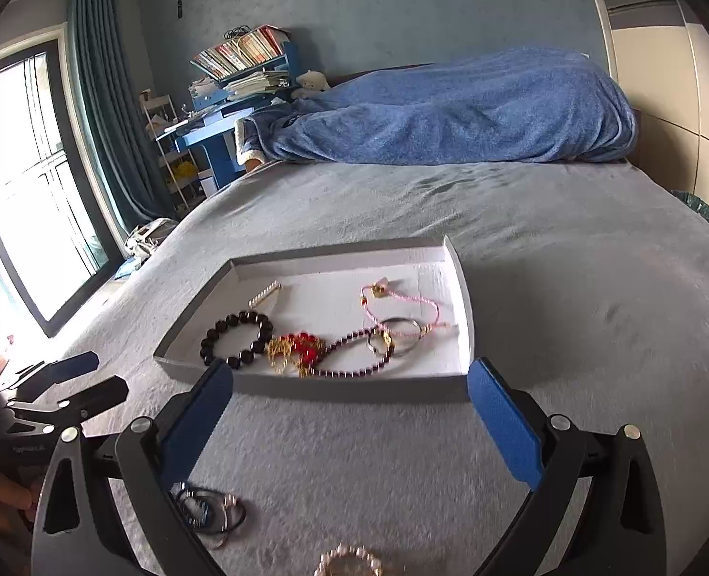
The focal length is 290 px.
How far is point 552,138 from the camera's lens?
58.8 cm

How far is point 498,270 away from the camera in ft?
1.02

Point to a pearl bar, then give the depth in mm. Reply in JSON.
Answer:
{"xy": [265, 294], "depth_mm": 344}

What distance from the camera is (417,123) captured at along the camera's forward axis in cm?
76.6

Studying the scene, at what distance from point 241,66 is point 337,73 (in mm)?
569

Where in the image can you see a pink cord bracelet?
(399, 303)

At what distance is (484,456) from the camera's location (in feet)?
0.51

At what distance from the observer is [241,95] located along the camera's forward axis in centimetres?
104.5

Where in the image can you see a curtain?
(111,100)

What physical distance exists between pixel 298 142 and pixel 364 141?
23.4 cm

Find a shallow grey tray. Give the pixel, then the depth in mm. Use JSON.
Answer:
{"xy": [463, 299], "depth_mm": 236}

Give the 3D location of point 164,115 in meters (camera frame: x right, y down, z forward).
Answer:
(-1.421, -1.290, 1.573)

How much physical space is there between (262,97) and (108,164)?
1164 millimetres

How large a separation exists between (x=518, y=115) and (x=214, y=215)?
885mm

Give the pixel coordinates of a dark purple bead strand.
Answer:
(356, 374)

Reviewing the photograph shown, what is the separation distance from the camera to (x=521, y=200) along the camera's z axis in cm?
45.3

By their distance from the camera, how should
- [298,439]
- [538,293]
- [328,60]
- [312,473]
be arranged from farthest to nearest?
1. [328,60]
2. [538,293]
3. [298,439]
4. [312,473]

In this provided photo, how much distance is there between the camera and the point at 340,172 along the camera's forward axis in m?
0.80

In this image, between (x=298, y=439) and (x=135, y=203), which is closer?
(x=298, y=439)

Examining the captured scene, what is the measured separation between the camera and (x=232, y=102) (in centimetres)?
108.9

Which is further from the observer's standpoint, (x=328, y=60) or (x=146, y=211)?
(x=146, y=211)

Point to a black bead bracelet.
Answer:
(237, 339)

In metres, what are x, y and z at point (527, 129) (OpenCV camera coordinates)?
(0.490, -0.441, 0.633)
